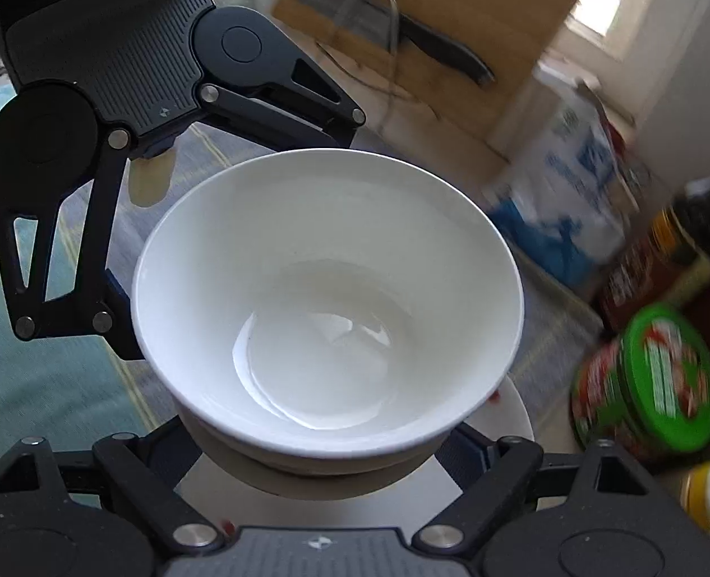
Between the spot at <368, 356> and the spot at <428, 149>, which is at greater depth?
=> The spot at <428, 149>.
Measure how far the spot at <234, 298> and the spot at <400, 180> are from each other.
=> Around 7.0 cm.
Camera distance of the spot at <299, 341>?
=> Around 14.4 cm.
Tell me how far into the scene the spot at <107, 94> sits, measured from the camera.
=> Around 11.8 cm.
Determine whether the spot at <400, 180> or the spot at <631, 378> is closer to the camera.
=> The spot at <400, 180>.
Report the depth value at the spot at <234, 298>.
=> Around 14.1 cm.
